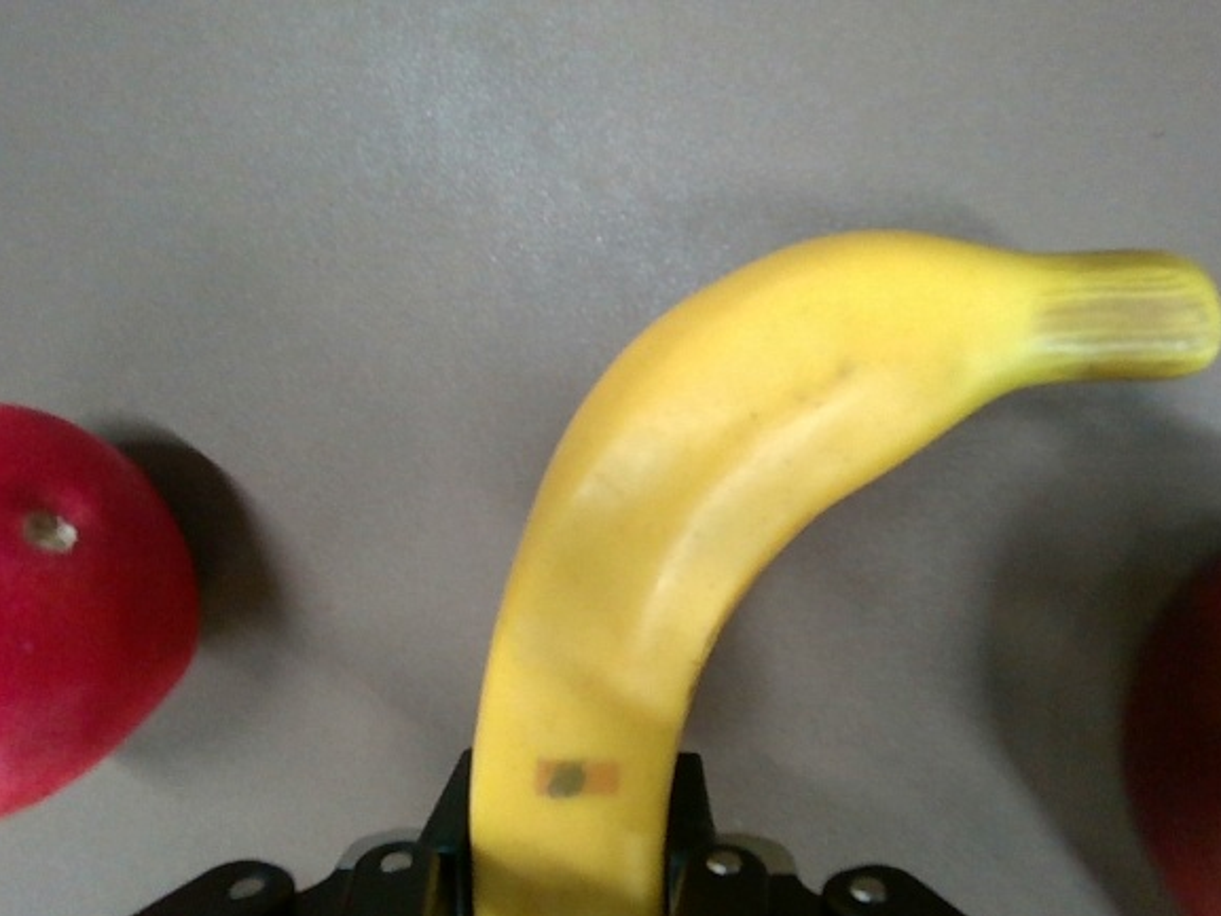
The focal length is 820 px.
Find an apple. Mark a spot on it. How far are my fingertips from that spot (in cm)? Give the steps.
Where the fingertips would meet: pixel (579, 826), depth ≈ 16.4 cm
Apple: pixel (70, 582), depth ≈ 13.7 cm
Forward = object depth - fingertip depth = 13.7 - 16.4 = -2.7 cm
Right of the fingertips ≈ -8.4 cm
Down from the fingertips ≈ -5.1 cm
Total distance = √(forward² + right² + down²) = √((-2.7)² + (-8.4)² + (-5.1)²) = 10.2 cm
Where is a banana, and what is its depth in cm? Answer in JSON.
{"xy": [824, 360], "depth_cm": 11.0}
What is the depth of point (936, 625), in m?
0.160
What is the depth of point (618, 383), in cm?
11.7
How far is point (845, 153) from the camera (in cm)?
14.7
